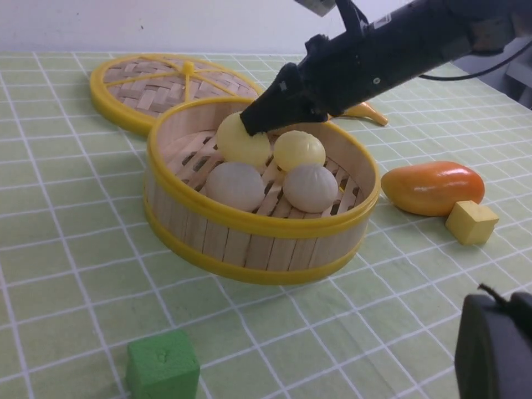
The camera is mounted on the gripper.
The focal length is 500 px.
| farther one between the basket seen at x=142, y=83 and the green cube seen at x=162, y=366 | the basket |
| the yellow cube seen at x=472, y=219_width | 5 centimeters |
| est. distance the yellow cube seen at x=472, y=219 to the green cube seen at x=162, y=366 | 36 centimeters |
